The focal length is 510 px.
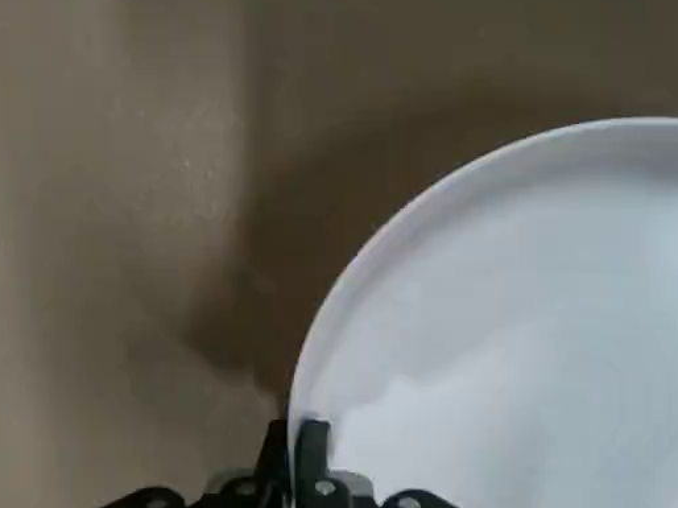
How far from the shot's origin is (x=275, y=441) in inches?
5.28

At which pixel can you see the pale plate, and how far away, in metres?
(538, 358), 0.156 metres

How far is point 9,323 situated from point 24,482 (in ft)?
0.189

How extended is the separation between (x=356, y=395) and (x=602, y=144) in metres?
0.093

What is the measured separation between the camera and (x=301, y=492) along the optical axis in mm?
110

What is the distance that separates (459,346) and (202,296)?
0.253ft

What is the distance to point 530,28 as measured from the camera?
134mm

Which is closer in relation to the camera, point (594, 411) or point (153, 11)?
point (153, 11)

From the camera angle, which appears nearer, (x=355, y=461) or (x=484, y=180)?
(x=484, y=180)

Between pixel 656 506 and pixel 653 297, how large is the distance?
3.18 inches

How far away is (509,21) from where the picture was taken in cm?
13.4

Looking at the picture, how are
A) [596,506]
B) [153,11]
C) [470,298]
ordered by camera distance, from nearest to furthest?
[153,11], [470,298], [596,506]

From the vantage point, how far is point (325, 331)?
13.9 centimetres

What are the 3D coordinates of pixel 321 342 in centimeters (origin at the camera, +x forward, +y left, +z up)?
(14.0, 0.5, -2.5)

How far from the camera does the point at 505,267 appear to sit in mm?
146

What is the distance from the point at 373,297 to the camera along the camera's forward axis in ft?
0.466

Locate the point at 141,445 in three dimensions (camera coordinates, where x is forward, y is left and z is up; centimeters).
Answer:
(16.1, 6.4, -6.2)

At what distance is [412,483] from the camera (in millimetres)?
160
